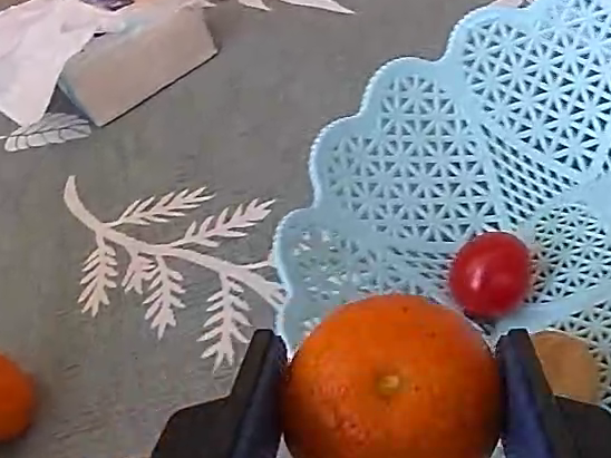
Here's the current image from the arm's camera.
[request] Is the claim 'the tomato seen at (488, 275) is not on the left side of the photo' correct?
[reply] yes
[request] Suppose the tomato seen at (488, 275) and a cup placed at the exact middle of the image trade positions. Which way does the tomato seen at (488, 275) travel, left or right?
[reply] left
